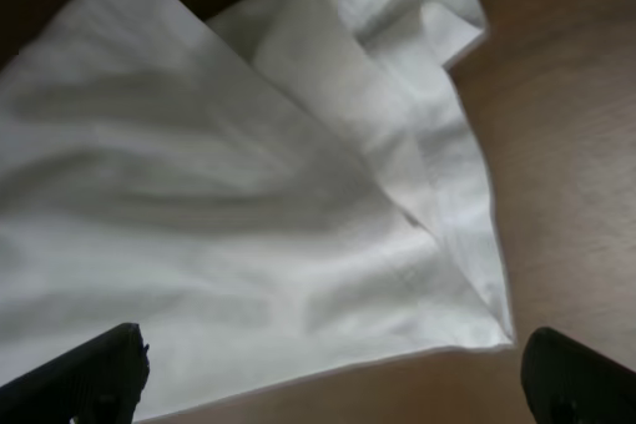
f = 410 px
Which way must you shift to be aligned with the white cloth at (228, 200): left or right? left
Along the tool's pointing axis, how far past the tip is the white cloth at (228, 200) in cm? approx. 7.6cm
